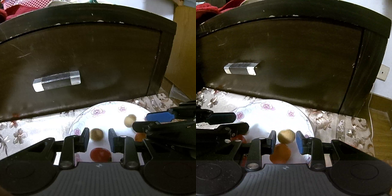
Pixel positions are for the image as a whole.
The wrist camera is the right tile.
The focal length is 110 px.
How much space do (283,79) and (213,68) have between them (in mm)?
212

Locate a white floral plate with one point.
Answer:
[263,116]

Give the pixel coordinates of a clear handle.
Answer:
[241, 68]

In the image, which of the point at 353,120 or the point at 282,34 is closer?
the point at 282,34

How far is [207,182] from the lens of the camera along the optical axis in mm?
28

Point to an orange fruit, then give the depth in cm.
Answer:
(280,152), 14.4 cm

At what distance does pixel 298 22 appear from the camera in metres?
0.141

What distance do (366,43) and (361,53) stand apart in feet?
0.064

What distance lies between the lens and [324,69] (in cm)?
18.4

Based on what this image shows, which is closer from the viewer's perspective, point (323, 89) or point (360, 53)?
point (360, 53)

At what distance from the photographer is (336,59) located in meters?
0.165

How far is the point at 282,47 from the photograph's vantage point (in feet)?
0.582

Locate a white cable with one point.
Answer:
[369, 106]

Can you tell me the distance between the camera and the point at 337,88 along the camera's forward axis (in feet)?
0.651

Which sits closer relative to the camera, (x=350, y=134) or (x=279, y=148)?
(x=279, y=148)

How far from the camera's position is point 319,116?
230 mm

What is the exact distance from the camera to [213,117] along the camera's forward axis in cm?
13.3

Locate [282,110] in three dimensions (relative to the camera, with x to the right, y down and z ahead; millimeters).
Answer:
(-24, 25, 222)

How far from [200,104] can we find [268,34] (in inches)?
11.75

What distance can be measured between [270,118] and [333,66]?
0.507 ft

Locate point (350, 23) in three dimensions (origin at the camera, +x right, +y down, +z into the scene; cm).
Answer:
(8.1, -10.8, 11.9)
